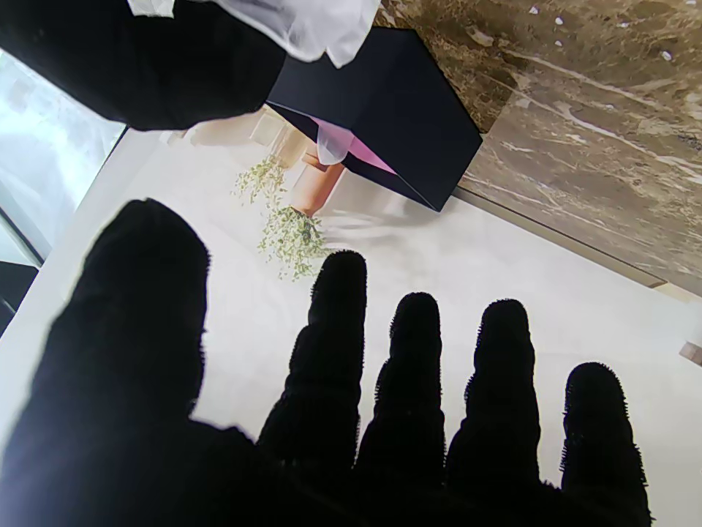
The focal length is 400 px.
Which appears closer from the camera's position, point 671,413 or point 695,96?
point 695,96

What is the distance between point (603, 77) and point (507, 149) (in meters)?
0.151

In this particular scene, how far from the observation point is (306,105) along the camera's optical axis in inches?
11.50

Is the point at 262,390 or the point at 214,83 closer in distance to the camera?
the point at 214,83

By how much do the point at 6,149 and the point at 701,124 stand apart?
2931 millimetres

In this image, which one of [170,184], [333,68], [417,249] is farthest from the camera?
[170,184]

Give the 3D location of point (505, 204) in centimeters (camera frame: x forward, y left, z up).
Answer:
(50.1, -19.8, 7.5)

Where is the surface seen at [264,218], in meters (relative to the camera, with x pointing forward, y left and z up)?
(0.818, 0.172, 0.091)

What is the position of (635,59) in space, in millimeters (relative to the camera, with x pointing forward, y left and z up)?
(169, -126, 90)

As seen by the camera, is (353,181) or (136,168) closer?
(353,181)

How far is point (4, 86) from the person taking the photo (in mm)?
2244

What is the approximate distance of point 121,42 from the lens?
172 millimetres

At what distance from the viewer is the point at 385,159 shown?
282 millimetres

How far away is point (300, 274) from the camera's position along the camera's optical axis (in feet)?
2.476

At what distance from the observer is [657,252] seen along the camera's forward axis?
351 millimetres

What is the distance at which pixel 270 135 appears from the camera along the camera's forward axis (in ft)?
2.845

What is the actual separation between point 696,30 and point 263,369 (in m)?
0.729

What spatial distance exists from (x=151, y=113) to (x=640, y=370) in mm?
575

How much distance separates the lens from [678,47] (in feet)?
0.492

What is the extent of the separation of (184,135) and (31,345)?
66.5cm

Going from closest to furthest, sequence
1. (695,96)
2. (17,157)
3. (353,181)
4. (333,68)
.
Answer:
(695,96), (333,68), (353,181), (17,157)

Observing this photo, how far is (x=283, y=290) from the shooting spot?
0.765 metres

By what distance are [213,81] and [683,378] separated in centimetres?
57.8
